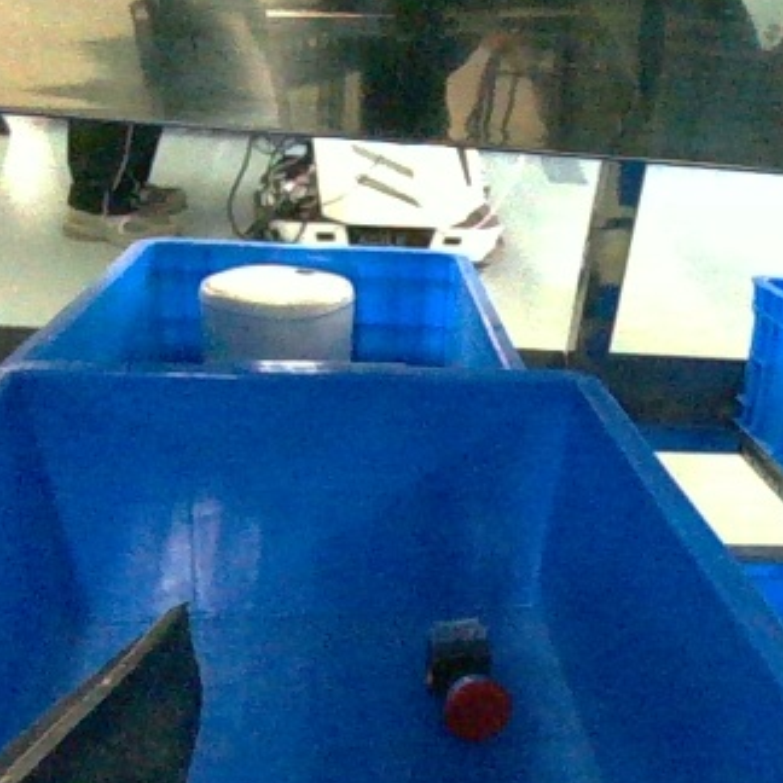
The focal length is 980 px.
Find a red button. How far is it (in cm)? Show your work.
Position in the image: (465, 685)
Edges: (443, 709), (511, 709)
Size in the image = 511 - 443 = 68 px
Actual size: about 3.7 cm
Distance from the camera = focal length * actual size / size in the image = 980 * 3.7 / 68 = 53.3 cm
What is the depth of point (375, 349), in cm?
101.6
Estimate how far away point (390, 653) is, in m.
0.612
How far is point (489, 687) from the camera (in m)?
0.535
